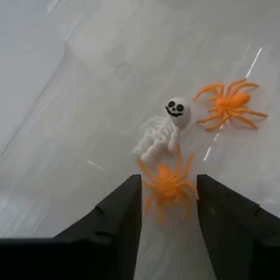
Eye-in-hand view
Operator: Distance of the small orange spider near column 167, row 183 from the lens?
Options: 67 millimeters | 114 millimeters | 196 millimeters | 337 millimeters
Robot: 114 millimeters
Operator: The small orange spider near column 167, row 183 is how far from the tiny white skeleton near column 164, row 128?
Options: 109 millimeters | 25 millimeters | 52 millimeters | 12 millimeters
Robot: 25 millimeters
